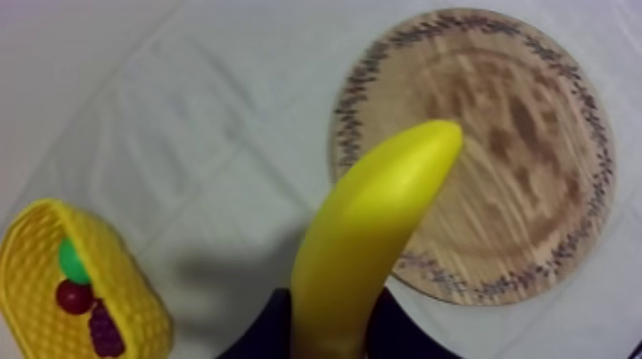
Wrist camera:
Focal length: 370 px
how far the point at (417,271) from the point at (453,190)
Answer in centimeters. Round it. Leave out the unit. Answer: 9
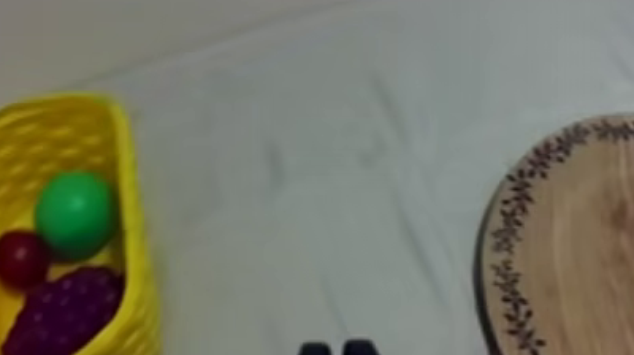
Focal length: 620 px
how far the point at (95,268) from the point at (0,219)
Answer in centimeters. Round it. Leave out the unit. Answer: 13
